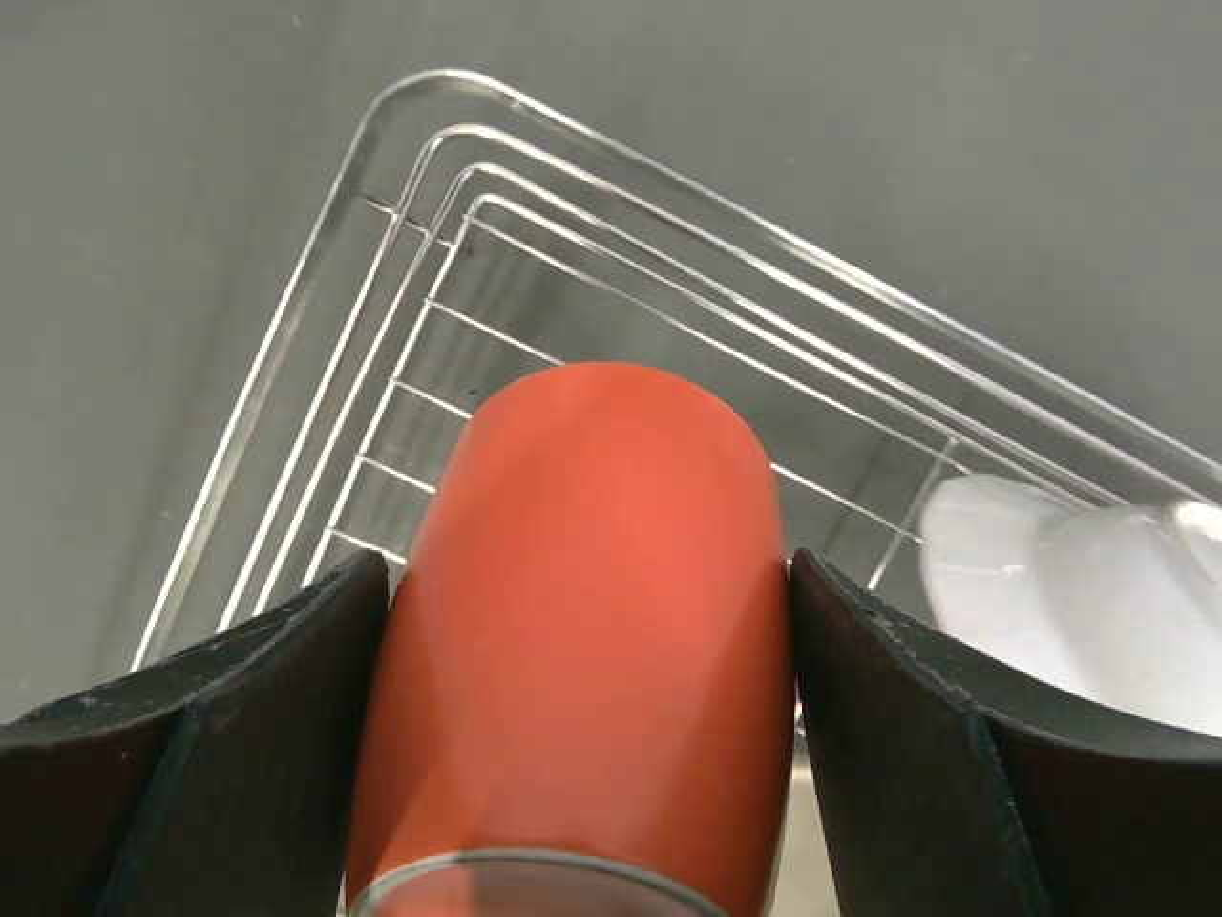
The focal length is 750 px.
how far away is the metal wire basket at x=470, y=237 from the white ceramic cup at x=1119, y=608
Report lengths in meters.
That's roughly 0.23 meters.
